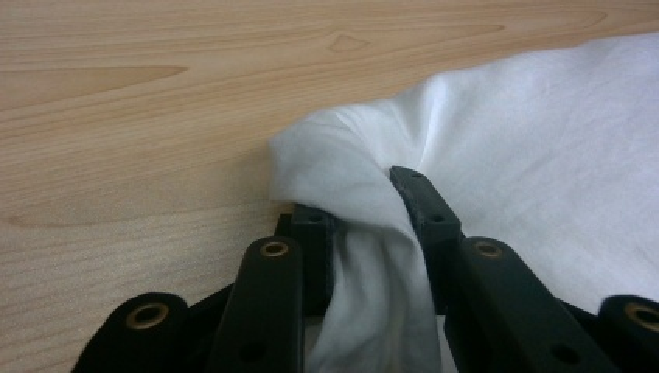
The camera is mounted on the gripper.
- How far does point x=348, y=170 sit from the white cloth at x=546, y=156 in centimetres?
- 8.5cm.
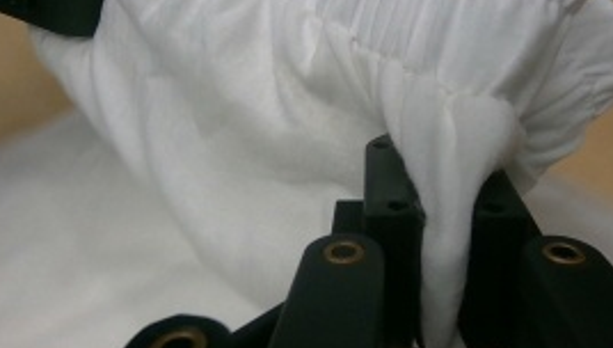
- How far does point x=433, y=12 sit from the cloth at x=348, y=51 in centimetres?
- 1.9cm.
